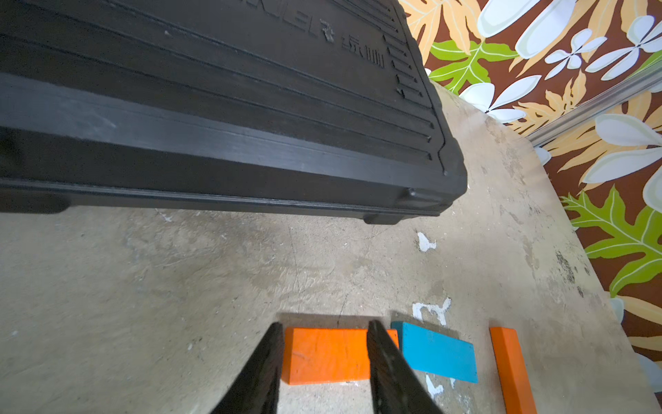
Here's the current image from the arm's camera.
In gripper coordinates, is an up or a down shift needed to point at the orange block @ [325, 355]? down
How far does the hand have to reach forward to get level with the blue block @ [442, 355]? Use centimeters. 6
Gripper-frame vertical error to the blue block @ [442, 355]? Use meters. 0.11 down
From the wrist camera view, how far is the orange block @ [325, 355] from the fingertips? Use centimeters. 7
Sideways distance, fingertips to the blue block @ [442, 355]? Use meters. 0.10 right
